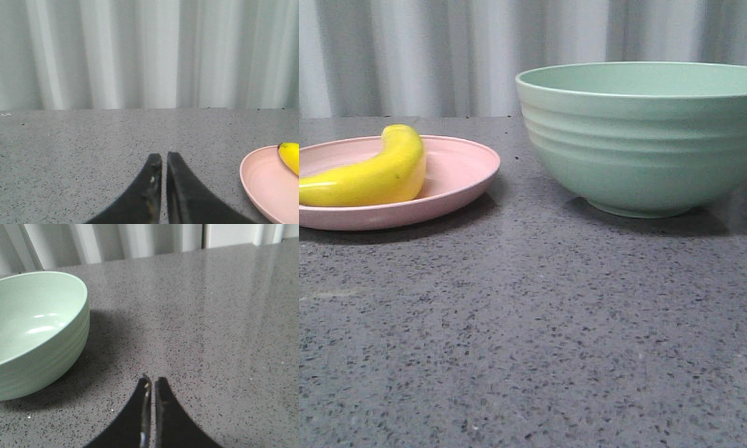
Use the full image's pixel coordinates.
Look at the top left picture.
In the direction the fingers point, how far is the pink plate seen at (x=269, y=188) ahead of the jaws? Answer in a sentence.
The remaining forward travel before the fingers are even with the pink plate seen at (x=269, y=188) is 20.3 cm.
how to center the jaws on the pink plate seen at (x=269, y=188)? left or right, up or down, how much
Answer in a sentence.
The sideways and vertical offset from the gripper's axis to the pink plate seen at (x=269, y=188) is 15.7 cm right and 15.9 cm down.
